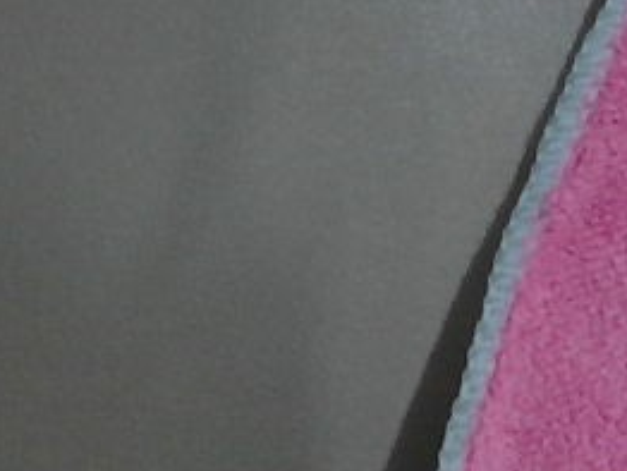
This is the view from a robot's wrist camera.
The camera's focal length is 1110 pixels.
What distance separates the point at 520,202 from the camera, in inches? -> 7.4 in
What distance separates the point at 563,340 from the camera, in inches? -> 7.4 in
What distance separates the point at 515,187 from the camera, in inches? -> 7.4 in
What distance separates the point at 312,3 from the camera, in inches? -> 6.9 in
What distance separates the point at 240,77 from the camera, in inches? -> 6.7 in
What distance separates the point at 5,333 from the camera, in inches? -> 6.2 in
